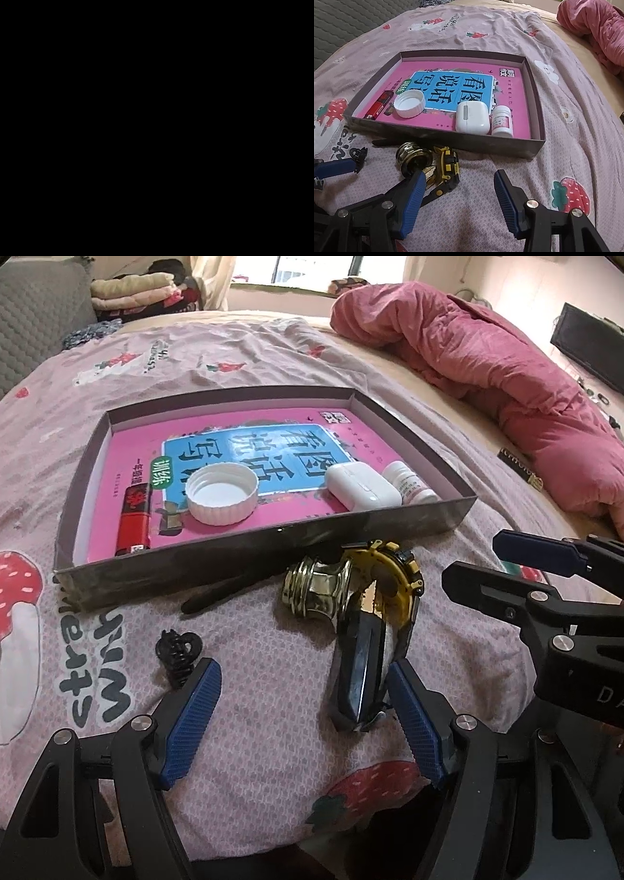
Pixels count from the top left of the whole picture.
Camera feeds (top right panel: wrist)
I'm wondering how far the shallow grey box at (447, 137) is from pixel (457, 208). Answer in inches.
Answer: 3.3 in.
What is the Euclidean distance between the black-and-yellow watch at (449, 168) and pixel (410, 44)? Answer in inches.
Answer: 17.6 in.
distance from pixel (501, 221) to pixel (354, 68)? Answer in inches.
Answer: 19.5 in.
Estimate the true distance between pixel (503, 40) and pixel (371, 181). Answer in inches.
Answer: 20.3 in.
